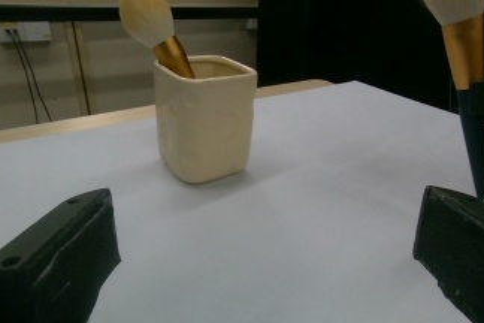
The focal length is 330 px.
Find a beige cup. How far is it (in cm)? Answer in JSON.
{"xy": [205, 102], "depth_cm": 28.0}
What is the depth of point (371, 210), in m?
0.317
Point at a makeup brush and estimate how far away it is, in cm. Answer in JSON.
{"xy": [139, 26], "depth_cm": 27.9}
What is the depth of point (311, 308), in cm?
21.8
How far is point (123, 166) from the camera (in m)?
0.353
